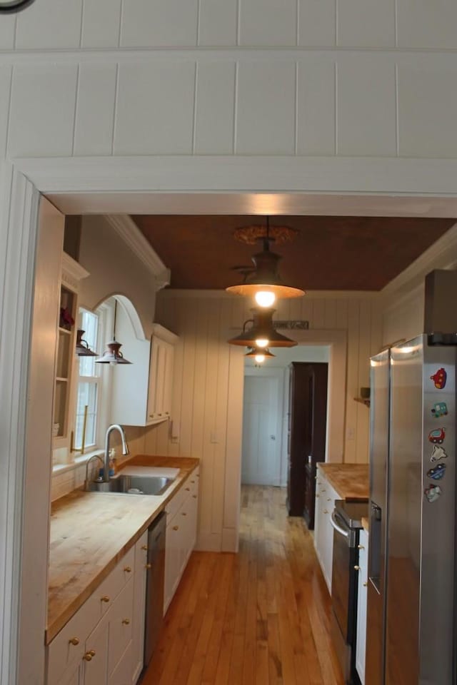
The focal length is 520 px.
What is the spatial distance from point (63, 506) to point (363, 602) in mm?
1738

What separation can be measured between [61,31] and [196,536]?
4.99m

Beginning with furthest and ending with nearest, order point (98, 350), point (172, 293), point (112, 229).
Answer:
point (172, 293)
point (98, 350)
point (112, 229)

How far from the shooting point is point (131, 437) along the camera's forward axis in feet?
16.5

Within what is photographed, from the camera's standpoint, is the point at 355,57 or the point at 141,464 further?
the point at 141,464

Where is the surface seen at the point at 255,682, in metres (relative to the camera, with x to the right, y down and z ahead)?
(0.15, 1.95, 2.98)

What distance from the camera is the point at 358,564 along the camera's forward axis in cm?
293

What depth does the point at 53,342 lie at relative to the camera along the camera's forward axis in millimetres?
1312

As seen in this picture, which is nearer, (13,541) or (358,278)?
(13,541)

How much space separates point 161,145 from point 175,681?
2.95 meters

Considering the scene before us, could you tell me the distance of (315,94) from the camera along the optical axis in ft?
3.82

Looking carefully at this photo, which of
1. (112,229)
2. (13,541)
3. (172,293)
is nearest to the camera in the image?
(13,541)

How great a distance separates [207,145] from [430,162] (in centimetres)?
49

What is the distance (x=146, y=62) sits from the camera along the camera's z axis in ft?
3.91

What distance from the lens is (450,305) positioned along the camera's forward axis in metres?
2.21

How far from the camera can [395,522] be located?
2.08 meters

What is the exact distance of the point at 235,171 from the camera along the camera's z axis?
3.79 ft

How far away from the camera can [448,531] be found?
1.75m

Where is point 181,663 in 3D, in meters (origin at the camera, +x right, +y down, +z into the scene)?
(-0.28, 1.94, 3.14)

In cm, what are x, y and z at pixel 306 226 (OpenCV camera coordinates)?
(49, -73, 329)

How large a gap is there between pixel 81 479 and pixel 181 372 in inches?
84.6

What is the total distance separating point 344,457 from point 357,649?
103 inches
